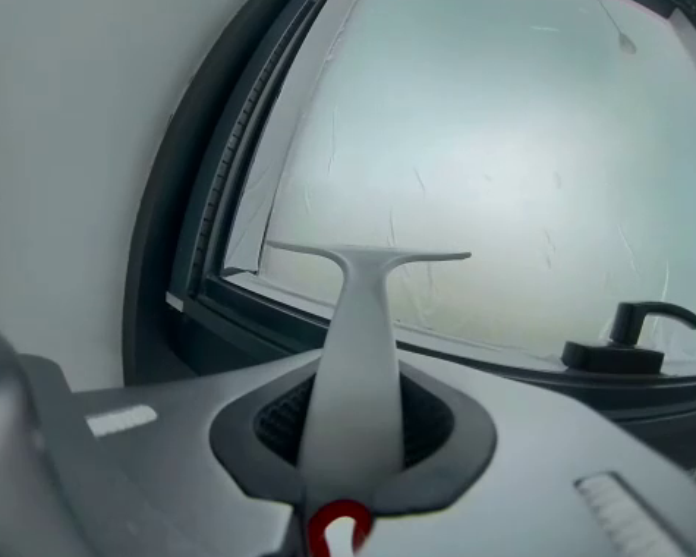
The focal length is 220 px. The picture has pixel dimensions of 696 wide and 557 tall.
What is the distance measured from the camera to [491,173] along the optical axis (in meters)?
0.170

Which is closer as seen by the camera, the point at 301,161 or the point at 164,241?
the point at 164,241

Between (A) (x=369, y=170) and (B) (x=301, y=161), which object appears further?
(B) (x=301, y=161)

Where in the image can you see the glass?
(512, 137)

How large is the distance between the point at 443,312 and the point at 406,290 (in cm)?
3.8

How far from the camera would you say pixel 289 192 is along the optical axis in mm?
247

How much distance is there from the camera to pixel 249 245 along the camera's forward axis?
237 millimetres

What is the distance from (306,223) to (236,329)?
5.13 inches

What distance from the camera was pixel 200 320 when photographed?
18.0 centimetres

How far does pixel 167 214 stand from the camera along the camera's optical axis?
0.182m

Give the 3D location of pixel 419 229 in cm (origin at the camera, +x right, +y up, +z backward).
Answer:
(6.7, 4.5, -19.5)

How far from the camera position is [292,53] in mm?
184

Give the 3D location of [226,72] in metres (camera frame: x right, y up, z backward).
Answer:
(-0.142, 0.221, -0.165)

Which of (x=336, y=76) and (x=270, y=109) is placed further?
(x=336, y=76)

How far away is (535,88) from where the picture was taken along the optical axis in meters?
0.143

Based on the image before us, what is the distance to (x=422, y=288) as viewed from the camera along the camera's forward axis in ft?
0.637

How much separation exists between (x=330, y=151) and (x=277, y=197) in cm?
8.5

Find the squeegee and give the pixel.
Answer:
(361, 312)

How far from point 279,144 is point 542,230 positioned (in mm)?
295
